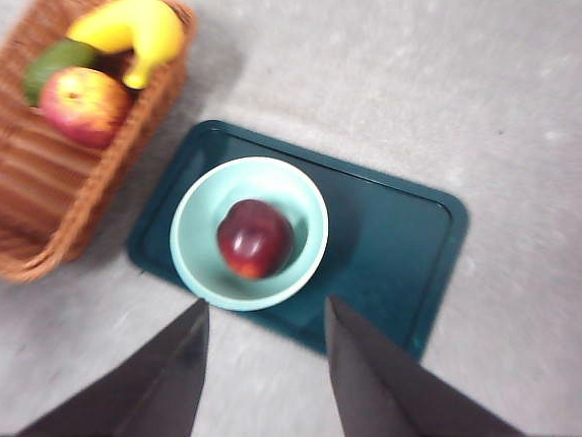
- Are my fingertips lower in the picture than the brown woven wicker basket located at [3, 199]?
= yes
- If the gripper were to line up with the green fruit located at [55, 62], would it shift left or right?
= left
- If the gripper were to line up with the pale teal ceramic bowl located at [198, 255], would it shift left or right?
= left
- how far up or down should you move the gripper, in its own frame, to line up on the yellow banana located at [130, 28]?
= up 6.8 cm
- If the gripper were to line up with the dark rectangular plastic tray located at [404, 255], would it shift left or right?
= right
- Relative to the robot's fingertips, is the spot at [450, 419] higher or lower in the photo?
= lower
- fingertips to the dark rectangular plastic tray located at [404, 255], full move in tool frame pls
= right 11.3 cm, down 10.2 cm, forward 22.6 cm
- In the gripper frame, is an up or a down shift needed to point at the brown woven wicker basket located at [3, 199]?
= down
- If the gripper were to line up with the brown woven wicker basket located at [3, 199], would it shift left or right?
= left
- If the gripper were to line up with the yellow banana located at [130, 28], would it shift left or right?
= left
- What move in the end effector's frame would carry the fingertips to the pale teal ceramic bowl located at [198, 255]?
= left 5.4 cm, down 10.0 cm, forward 22.2 cm
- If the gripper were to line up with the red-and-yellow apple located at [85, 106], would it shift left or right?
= left
